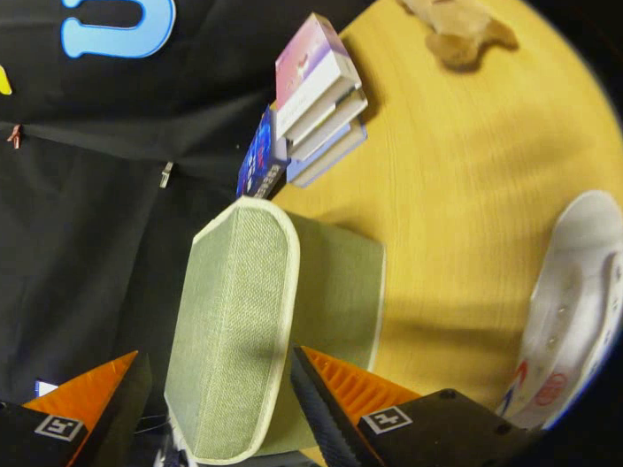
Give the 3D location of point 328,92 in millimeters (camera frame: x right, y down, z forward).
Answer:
(33, -193, 316)

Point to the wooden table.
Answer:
[471,172]

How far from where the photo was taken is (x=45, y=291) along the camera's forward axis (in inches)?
26.03

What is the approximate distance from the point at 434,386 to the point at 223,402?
19.4cm

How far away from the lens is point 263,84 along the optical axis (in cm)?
70.2

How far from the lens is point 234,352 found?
0.188 meters

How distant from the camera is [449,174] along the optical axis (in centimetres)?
27.6

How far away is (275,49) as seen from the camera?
56.9cm

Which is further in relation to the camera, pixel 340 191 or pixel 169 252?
pixel 169 252

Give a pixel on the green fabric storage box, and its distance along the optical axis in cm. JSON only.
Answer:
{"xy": [239, 323], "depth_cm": 19.5}

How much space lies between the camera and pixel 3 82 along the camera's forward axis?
0.414 m

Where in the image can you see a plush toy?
[449, 9]

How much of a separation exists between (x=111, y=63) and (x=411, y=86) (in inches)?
29.81

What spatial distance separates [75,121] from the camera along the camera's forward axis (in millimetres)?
746

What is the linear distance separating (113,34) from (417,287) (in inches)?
33.24

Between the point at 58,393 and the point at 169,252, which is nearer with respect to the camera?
the point at 58,393

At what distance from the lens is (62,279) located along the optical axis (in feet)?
2.325

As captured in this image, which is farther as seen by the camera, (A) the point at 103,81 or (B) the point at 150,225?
(B) the point at 150,225

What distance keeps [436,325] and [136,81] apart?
93.5cm

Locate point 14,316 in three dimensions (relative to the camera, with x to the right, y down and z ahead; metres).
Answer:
(-0.982, 0.346, 0.561)

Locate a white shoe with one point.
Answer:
[577,305]
